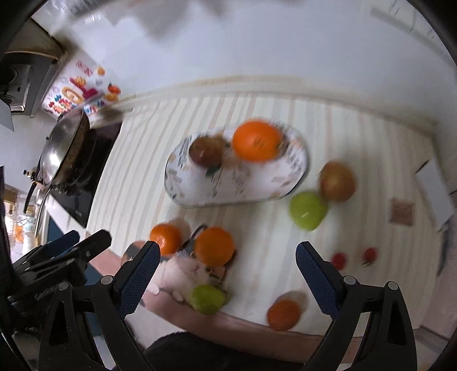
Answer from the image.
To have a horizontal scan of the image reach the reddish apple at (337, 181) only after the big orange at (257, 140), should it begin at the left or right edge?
left
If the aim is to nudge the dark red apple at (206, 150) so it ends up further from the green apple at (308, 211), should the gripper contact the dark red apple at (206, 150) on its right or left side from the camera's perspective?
right
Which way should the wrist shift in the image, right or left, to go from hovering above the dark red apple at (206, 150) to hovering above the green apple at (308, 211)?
right
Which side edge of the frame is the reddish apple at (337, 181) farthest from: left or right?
left
